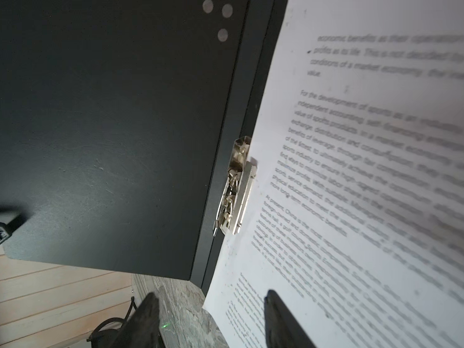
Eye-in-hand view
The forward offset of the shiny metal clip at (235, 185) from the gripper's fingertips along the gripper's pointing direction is 4.3 in.
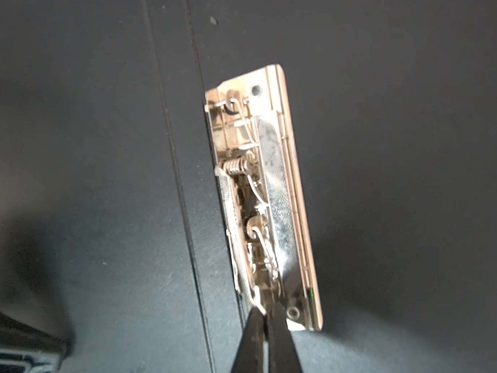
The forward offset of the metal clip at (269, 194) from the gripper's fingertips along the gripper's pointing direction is 0.9 in.
